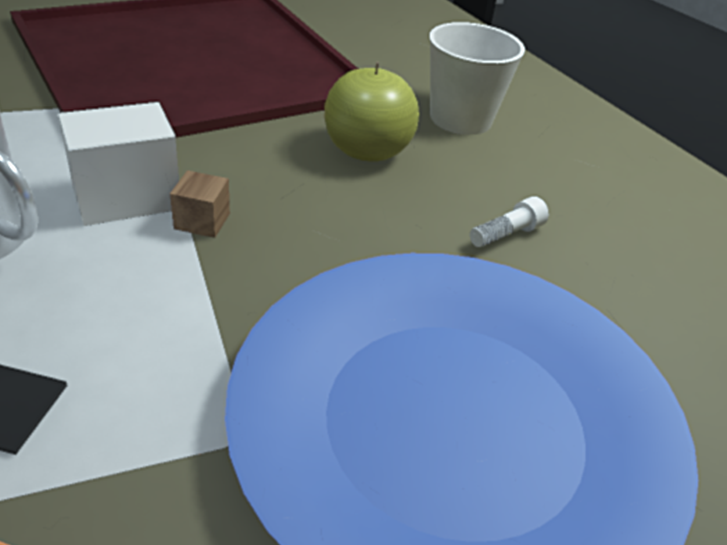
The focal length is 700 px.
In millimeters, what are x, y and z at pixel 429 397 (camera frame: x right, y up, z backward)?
(40, -75, -422)

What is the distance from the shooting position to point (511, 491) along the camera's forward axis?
0.378 m

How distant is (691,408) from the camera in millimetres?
441

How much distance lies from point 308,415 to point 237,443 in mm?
49

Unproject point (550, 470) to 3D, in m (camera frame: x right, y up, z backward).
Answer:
(0.104, -0.111, -0.390)

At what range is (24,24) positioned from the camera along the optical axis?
0.738 meters

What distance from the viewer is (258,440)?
1.221 ft

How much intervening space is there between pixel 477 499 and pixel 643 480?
9.2 cm

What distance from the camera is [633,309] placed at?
507mm

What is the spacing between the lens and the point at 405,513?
0.362m

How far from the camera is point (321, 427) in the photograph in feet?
1.302

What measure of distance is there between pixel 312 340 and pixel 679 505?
0.738 feet

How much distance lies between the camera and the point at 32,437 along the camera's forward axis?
38.0 centimetres

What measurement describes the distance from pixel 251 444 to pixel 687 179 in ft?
1.629

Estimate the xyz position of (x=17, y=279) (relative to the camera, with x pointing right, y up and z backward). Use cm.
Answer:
(-22.9, -0.5, -47.0)

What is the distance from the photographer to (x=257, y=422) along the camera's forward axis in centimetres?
38.1
